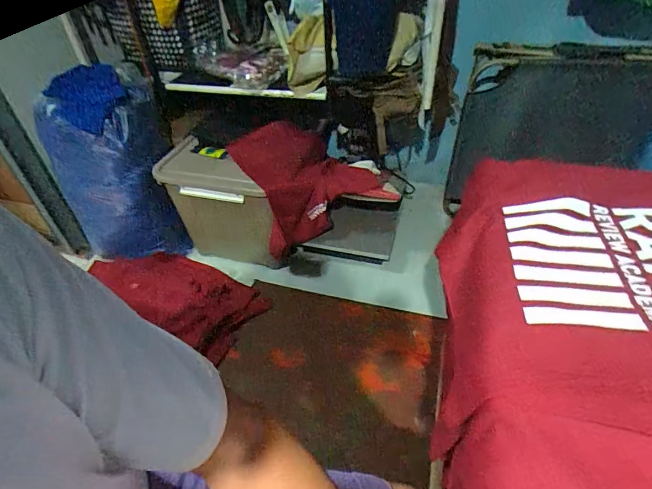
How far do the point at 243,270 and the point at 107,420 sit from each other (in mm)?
1322

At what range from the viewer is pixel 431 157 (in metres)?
1.807

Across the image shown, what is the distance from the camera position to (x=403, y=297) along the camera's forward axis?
1557mm

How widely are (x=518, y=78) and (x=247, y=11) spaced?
96.9 centimetres

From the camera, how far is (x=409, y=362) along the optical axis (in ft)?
3.978

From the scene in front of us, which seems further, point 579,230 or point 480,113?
point 480,113

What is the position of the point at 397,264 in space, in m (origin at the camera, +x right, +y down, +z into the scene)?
(0.273, 0.075, 1.515)

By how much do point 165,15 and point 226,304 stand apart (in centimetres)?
96.2

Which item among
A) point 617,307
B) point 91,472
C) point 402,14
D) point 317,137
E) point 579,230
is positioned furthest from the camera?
point 317,137

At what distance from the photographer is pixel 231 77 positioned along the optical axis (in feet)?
4.571

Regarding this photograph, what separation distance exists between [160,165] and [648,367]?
143.7 cm

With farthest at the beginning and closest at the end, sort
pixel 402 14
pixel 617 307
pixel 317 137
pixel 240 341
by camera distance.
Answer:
pixel 317 137
pixel 240 341
pixel 402 14
pixel 617 307

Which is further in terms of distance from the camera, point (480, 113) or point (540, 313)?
point (480, 113)

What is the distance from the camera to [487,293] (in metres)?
0.541

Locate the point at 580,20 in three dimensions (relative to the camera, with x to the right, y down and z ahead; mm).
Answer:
(880, -774, 1377)

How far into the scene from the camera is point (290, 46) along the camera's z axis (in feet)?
3.994

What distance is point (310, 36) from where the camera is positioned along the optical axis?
3.970 ft

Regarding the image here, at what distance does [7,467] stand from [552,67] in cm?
170.0

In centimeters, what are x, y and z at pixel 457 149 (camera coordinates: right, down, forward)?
(58.0, -41.6, 175.2)

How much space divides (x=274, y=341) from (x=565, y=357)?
3.289 feet

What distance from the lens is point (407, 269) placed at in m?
1.512

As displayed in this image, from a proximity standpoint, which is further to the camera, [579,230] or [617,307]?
[579,230]

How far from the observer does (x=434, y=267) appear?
4.863 ft
